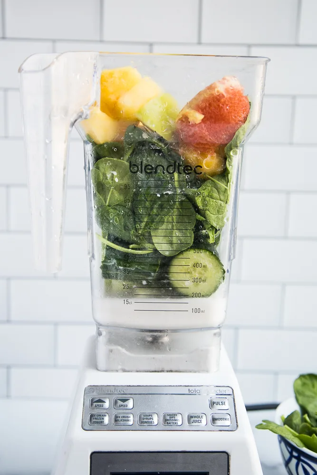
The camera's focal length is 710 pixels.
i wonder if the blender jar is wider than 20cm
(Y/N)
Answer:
N.
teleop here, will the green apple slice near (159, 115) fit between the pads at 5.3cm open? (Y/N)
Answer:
Y.
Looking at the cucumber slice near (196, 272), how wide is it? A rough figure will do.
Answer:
4cm.
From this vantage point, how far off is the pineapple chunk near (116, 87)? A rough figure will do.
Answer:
50cm.
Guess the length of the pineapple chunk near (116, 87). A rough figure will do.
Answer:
4cm.
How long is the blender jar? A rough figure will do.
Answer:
24cm.
